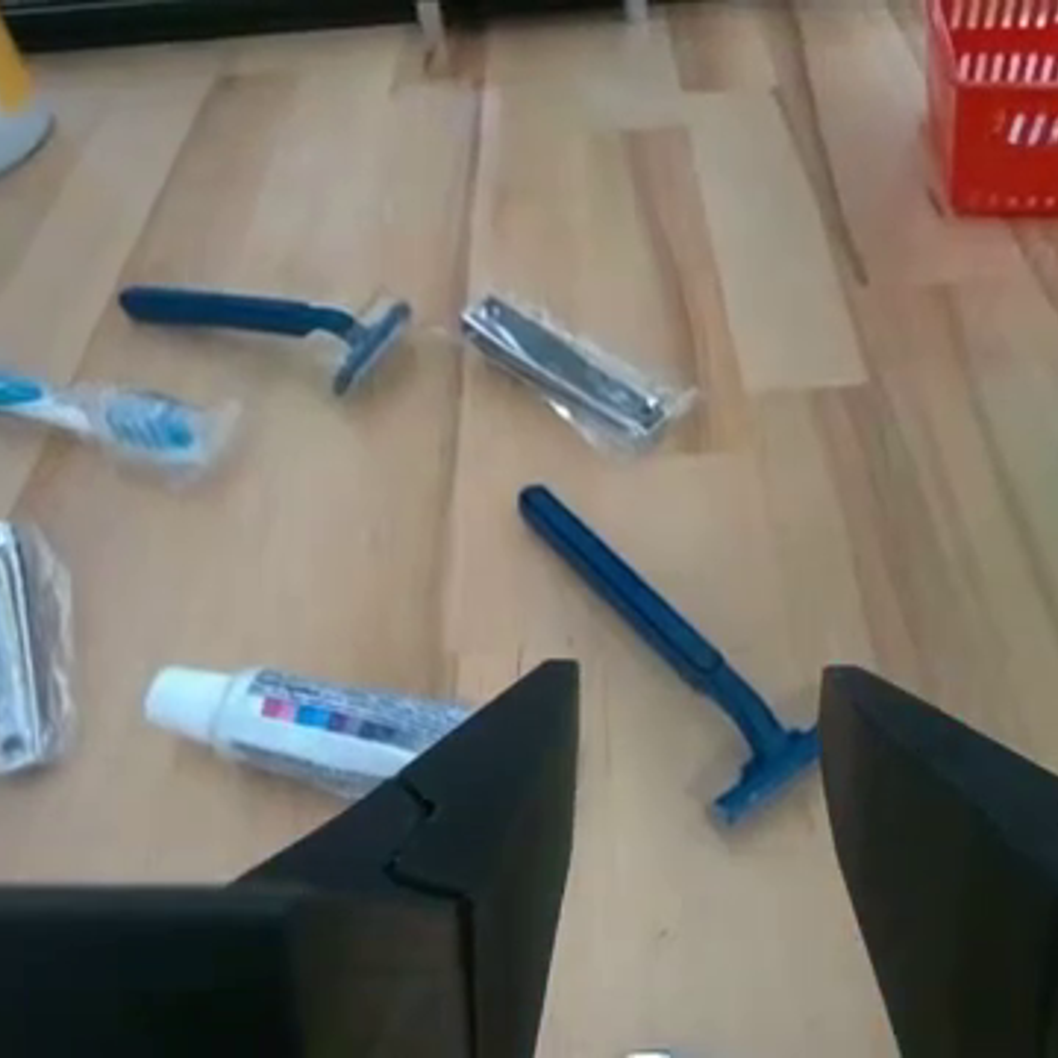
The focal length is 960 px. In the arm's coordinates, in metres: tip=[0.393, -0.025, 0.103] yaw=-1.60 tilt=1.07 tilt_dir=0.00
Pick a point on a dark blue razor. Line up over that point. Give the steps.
Dark blue razor: at (783, 747)
Going straight down, the gripper lands at: (711, 990)
Error right in the image ≈ 0.020 m
Error up in the image ≈ 0.050 m
Image right, in the arm's axes = (cos(yaw), sin(yaw)) = (cos(-1.60), sin(-1.60)) = (-0.029, -1.000)
Image up, in the arm's axes = (-sin(yaw), cos(yaw)) = (1.000, -0.029)
Move = error right × image right + error up × image up = 0.020 × (-0.029, -1.000) + 0.050 × (1.000, -0.029) = (0.049, -0.021) m
Target = tip + move = (0.393, -0.025) + (0.049, -0.021) = (0.442, -0.046) m
Distance to move = √(0.049² + (-0.021)²) = 0.053 m
Lined up before the move (within 0.02 m)? 0.053 ≥ 0.02, so no
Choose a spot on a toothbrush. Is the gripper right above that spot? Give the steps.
Toothbrush: at (148, 424)
Going straight down, the gripper lands at: (711, 990)
Error right in the image ≈ -0.162 m
Error up in the image ≈ 0.157 m
Image right, in the arm's axes = (cos(yaw), sin(yaw)) = (cos(-1.60), sin(-1.60)) = (-0.029, -1.000)
Image up, in the arm's axes = (-sin(yaw), cos(yaw)) = (1.000, -0.029)
Move = error right × image right + error up × image up = -0.162 × (-0.029, -1.000) + 0.157 × (1.000, -0.029) = (0.162, 0.157) m
Target = tip + move = (0.393, -0.025) + (0.162, 0.157) = (0.555, 0.132) m
Distance to move = √(0.162² + 0.157²) = 0.226 m
Lined up (within 0.02 m)? 0.226 ≥ 0.02, so no
